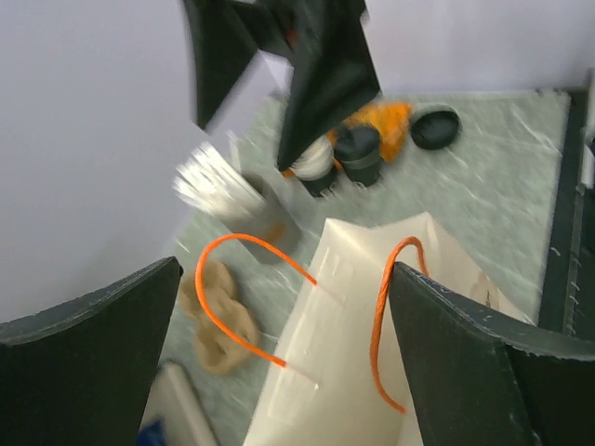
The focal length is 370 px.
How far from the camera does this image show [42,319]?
0.085 meters

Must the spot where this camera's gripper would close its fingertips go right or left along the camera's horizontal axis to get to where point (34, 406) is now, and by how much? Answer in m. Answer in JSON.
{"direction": "left", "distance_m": 0.044}

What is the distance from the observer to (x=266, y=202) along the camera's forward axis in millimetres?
584

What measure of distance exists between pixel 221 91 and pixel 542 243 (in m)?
0.514

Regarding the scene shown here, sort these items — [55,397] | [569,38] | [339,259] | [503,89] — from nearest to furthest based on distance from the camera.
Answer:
1. [55,397]
2. [339,259]
3. [569,38]
4. [503,89]

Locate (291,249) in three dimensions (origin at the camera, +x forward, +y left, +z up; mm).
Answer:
(679, 9, -45)

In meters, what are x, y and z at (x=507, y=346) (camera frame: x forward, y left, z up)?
(0.066, -0.038, -0.022)

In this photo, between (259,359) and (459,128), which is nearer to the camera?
(259,359)

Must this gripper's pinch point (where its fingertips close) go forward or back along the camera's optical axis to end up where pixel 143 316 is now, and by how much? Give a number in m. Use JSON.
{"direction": "back", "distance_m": 0.034}

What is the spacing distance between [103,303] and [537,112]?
2.603 ft

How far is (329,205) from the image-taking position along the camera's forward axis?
0.728m

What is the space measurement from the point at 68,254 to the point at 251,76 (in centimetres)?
61.1

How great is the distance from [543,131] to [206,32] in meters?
0.641

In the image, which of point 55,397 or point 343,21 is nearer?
point 55,397

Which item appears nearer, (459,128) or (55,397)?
(55,397)

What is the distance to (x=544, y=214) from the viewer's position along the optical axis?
0.560m

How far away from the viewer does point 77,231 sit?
658 millimetres

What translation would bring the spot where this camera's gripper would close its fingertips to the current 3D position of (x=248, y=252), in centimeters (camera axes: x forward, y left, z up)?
(59.0, 9.1, -3.7)

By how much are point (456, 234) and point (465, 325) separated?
560 mm

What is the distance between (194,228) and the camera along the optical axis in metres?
0.839

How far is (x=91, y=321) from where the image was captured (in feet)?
0.284

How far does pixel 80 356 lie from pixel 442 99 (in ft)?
2.755

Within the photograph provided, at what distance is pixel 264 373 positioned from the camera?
583mm

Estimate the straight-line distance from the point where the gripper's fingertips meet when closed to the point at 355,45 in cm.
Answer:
13.2

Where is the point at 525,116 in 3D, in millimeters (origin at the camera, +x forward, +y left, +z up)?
(672, -428, 203)

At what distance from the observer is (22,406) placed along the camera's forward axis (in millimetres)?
66

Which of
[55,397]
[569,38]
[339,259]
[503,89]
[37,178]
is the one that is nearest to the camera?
[55,397]
